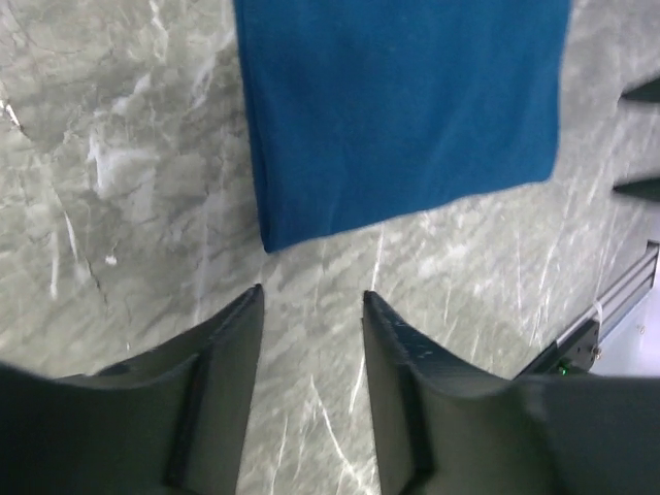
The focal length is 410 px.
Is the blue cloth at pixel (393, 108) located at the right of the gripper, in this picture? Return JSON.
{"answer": true}
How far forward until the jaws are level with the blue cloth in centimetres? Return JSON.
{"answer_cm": 9.0}
